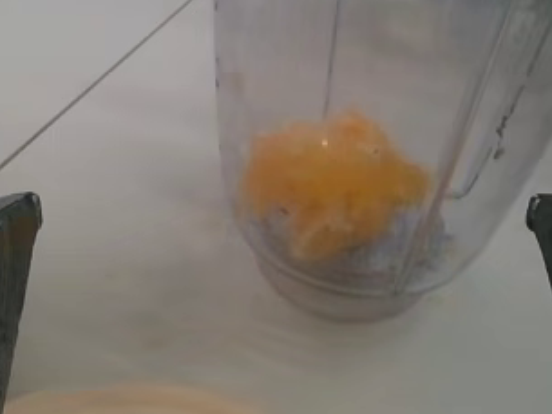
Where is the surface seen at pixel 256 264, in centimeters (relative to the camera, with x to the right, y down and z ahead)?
(-0.9, 2.2, 27.7)

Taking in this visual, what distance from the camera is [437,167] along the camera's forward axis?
20.4 cm

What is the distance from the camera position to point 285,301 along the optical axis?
0.265 m

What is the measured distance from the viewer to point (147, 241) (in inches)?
10.98

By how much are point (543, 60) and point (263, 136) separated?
0.260 ft

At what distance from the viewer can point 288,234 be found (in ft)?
0.756

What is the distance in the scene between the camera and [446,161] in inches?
7.98

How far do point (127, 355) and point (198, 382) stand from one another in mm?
25

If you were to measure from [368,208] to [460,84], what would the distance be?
0.051 metres

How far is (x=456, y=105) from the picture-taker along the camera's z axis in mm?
185

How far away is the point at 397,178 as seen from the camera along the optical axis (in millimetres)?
206

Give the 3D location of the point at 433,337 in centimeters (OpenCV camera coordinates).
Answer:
(5.5, 4.6, 26.1)

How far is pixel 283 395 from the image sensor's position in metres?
0.233

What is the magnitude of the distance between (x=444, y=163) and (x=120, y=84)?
20.9cm

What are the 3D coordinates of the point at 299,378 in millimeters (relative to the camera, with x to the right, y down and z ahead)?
(7, 56, 239)

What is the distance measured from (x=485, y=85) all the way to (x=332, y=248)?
0.074 metres

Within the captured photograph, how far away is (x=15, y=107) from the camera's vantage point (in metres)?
0.335
